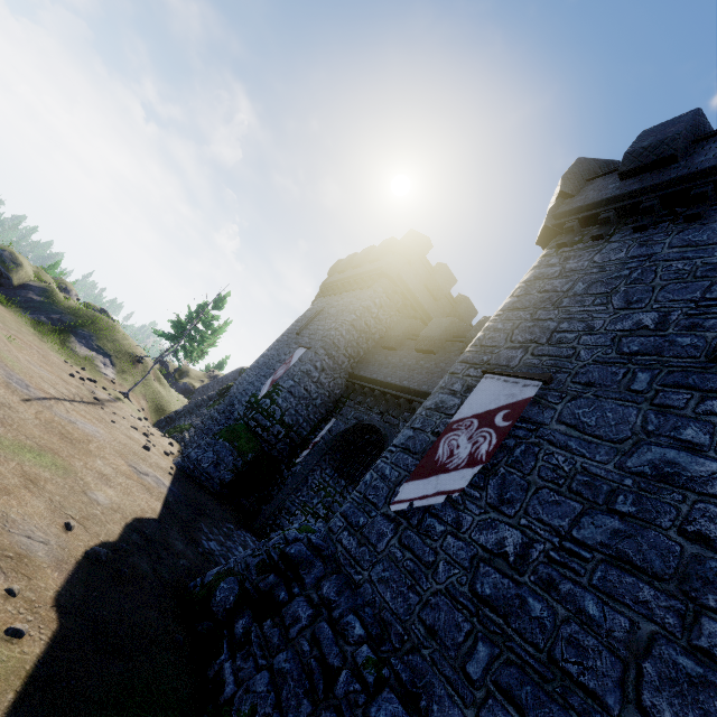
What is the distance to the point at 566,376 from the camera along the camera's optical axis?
7.11 m

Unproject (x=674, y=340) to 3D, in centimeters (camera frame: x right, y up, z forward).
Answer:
(545, 32, 618)

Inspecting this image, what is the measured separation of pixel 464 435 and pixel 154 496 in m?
9.29

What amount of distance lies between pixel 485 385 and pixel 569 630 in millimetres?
4797

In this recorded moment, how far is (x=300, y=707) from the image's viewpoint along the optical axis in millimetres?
5055

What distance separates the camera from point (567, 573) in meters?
4.75

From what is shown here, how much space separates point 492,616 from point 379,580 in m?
2.18

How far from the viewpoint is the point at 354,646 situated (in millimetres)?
5539

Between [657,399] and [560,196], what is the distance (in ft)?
28.8

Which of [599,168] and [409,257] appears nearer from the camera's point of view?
[599,168]

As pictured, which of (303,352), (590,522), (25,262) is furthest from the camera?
(25,262)

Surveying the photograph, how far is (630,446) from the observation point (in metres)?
5.39

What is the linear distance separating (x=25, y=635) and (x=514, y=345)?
9.90 m

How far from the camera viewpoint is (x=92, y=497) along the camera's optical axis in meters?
8.33

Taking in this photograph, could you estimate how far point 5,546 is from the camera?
214 inches

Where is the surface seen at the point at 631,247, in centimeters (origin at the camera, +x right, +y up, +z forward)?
(661, 270, 869)

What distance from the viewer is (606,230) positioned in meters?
9.64

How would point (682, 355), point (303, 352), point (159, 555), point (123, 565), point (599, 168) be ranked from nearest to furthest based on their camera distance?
point (682, 355)
point (123, 565)
point (159, 555)
point (599, 168)
point (303, 352)

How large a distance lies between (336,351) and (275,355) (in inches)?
255

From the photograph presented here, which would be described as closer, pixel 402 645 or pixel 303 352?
pixel 402 645

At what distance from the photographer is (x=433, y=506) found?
272 inches

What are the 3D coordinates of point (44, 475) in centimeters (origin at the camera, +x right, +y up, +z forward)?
(-679, -253, 775)

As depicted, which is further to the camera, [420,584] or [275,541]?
[275,541]
